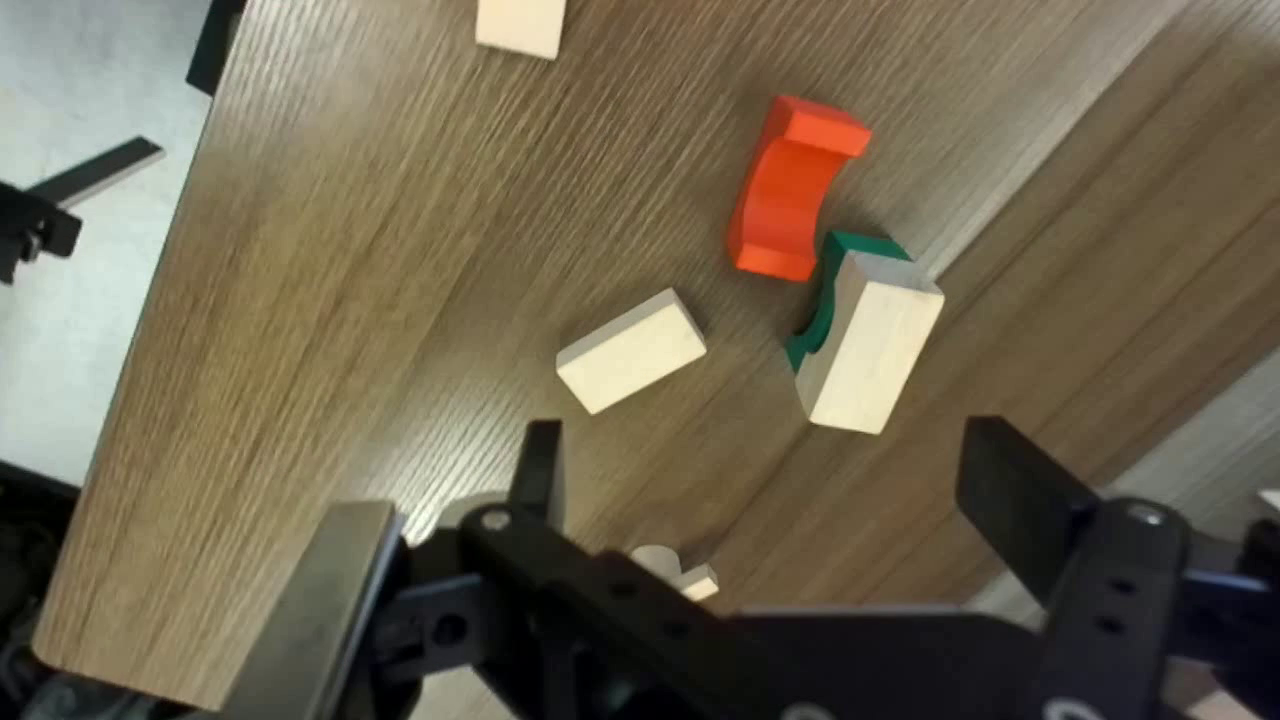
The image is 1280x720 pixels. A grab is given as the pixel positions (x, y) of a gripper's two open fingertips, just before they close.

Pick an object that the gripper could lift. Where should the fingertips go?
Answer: [[787, 399], [920, 237]]

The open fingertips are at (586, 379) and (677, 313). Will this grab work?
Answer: No

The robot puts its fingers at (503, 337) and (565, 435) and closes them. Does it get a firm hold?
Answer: No

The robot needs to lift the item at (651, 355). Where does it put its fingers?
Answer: [[598, 303], [661, 387]]

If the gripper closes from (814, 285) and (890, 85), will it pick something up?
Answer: No

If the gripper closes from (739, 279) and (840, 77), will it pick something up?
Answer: Yes

